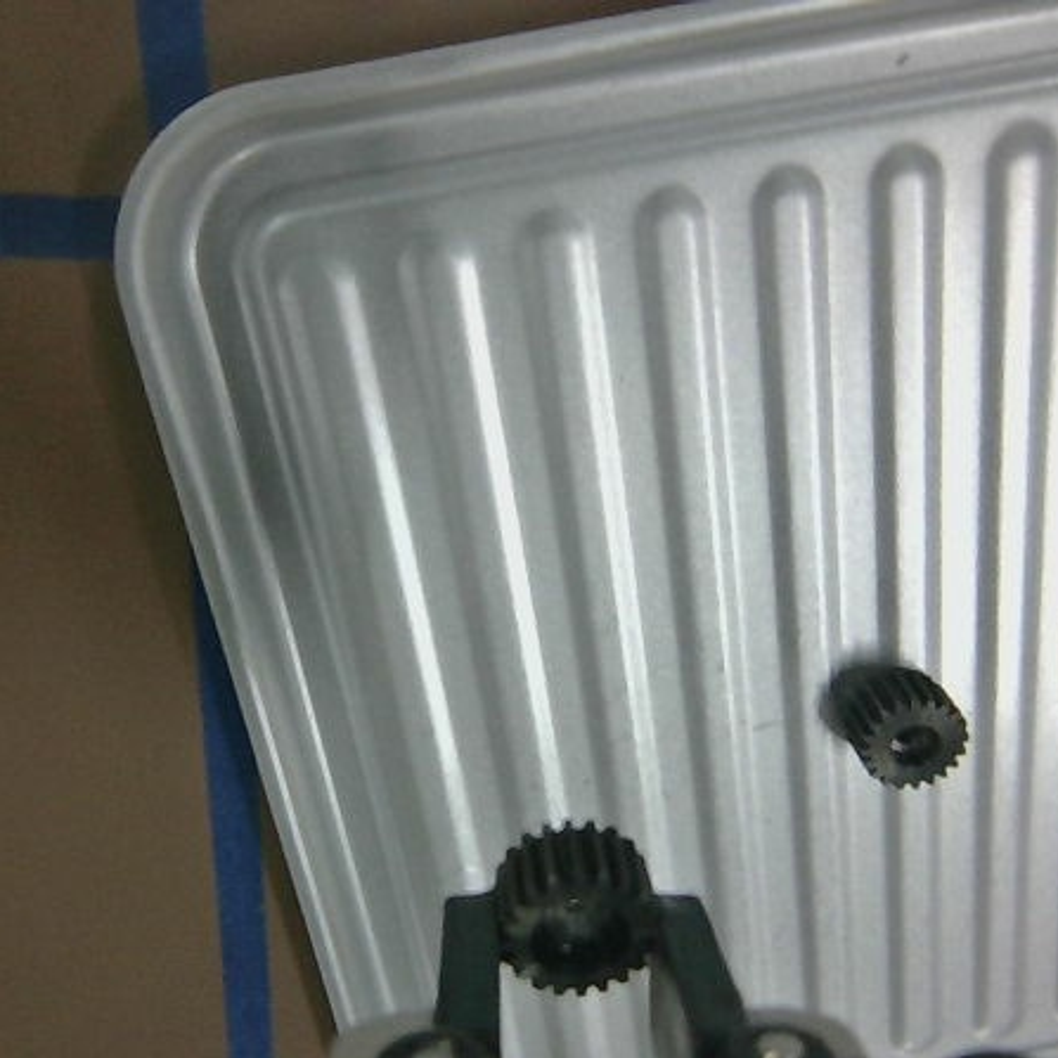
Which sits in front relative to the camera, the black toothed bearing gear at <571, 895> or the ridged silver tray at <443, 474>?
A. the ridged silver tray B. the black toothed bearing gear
B
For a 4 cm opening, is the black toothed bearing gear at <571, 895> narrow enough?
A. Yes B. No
A
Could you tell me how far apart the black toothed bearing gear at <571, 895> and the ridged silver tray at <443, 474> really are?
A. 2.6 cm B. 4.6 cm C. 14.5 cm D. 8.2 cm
D
